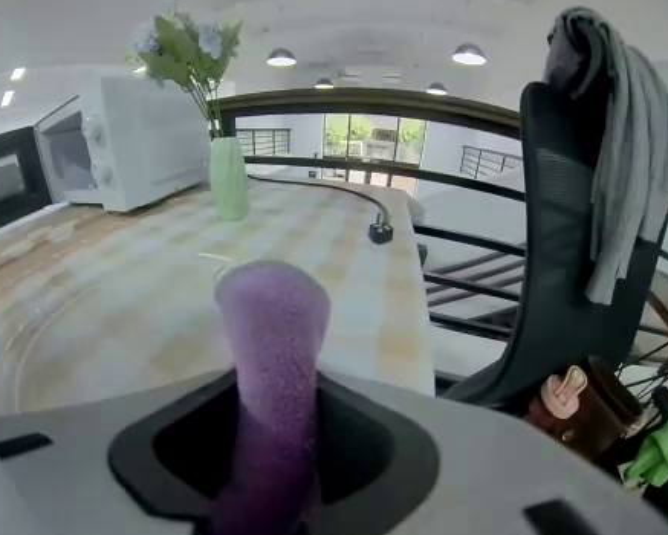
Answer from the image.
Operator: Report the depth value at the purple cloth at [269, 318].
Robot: About 8.8 cm.
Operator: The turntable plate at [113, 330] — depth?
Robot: About 11.9 cm.
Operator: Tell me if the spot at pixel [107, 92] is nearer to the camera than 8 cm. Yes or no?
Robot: No.
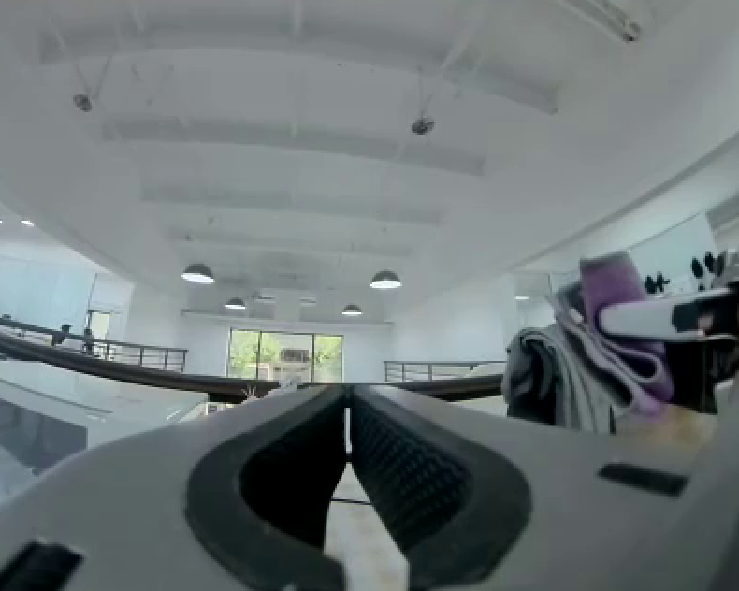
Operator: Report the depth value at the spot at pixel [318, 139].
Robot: About 302.6 cm.
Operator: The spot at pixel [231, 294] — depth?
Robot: About 600.2 cm.
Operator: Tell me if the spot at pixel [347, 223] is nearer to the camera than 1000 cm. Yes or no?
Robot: Yes.
